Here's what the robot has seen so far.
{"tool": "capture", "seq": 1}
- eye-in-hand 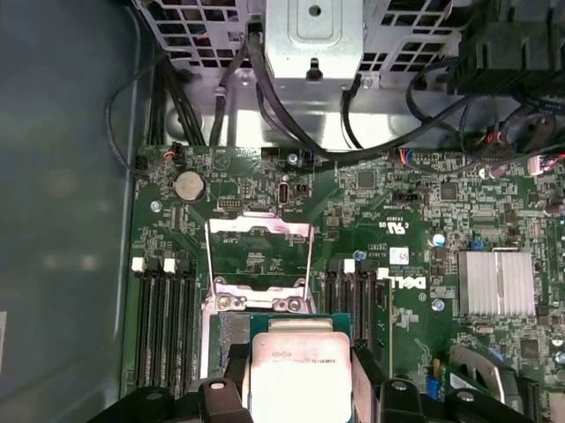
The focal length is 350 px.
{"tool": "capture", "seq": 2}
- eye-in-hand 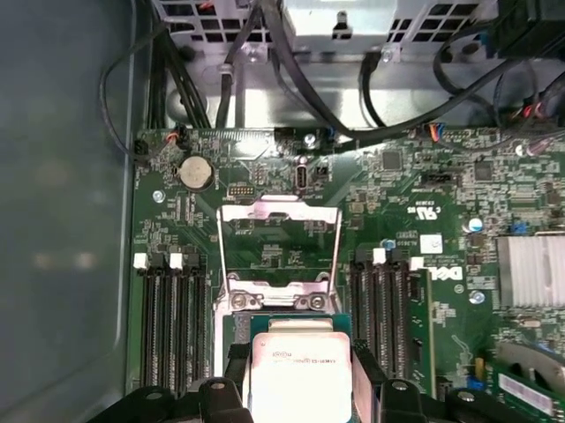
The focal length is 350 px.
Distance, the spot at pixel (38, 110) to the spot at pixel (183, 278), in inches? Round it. 4
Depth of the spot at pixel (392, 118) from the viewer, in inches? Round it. 9
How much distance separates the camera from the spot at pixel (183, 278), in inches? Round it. 8
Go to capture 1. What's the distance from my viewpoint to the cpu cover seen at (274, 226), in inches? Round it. 10
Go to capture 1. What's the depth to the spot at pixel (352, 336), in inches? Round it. 9
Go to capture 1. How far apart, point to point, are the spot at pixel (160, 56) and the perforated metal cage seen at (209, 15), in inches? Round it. 2
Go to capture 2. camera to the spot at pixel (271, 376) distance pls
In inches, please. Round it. 6
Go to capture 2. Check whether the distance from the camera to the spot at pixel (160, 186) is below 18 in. Yes.
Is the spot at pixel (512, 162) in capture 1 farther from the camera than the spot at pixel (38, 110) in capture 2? Yes.
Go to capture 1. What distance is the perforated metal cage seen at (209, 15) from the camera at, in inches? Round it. 8
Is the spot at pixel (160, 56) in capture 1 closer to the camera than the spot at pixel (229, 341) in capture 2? No.
